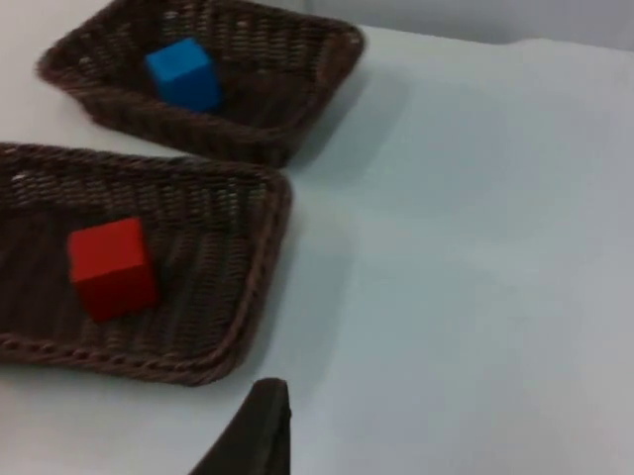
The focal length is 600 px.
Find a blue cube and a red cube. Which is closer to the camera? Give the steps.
Blue cube: pixel (183, 72), depth ≈ 57.3 cm
Red cube: pixel (112, 267), depth ≈ 42.9 cm
Comparison: 42.9 < 57.3
Closer to the camera: red cube
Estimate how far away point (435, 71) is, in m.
0.669
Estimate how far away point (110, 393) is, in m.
0.434
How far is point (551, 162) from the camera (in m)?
0.564
